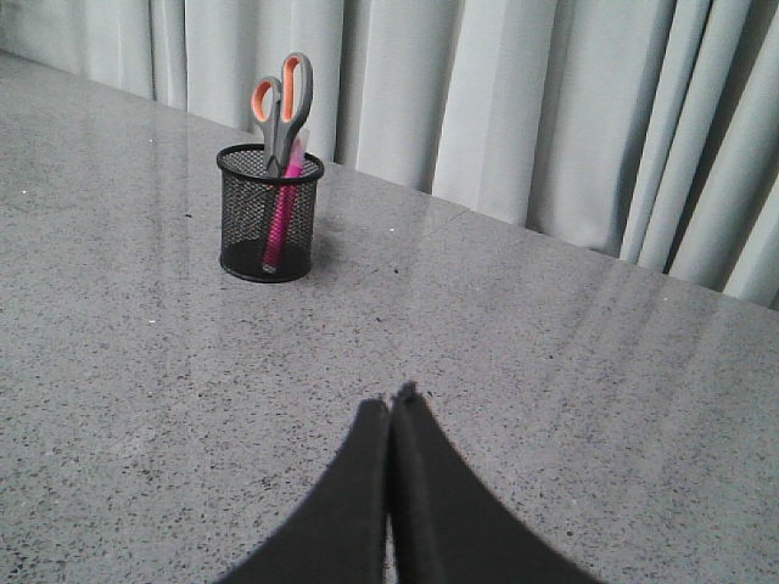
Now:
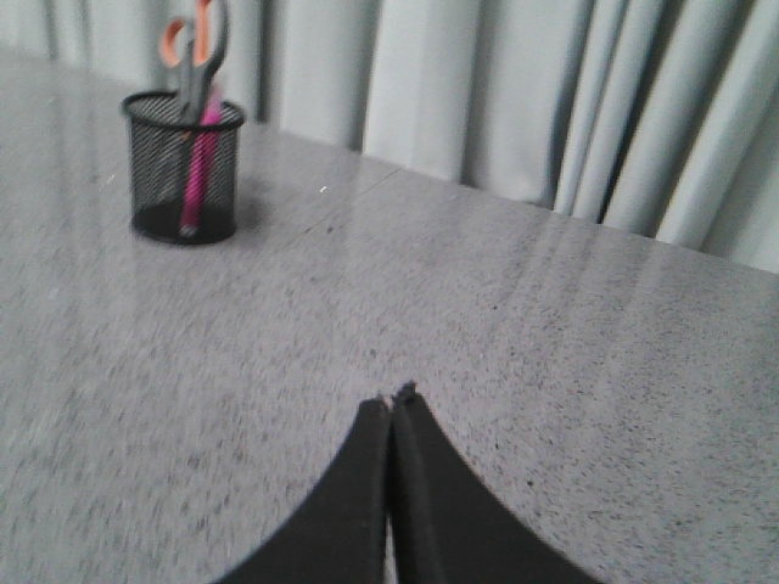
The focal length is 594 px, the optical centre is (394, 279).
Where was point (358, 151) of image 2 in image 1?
[426, 193]
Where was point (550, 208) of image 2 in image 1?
[615, 256]
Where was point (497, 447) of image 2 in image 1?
[541, 496]
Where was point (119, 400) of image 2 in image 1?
[205, 423]
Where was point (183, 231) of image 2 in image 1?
[264, 270]
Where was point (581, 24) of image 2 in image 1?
[651, 81]
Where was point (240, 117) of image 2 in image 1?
[319, 170]
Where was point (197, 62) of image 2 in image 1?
[283, 120]
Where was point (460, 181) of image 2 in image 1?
[524, 226]
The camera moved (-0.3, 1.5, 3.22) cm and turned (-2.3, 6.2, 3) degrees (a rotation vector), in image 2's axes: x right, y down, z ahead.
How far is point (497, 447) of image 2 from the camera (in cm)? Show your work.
In image 1: (541, 496)
Lens distortion: small
Without the rotation = (541, 496) rotated by (2.3, -6.2, -3) degrees = (483, 459)
Shift in x = 483 - 497 = -14 px
Pixels from centre = 483 - 394 = 89 px
Depth = (focal length * move right - pixels from centre * move ahead) / shift = (594 * (-0.3) - 89 * 3.22) / (-14) = (-178.2 - 286.58) / (-14) = -464.78 / (-14) = 33.2 cm
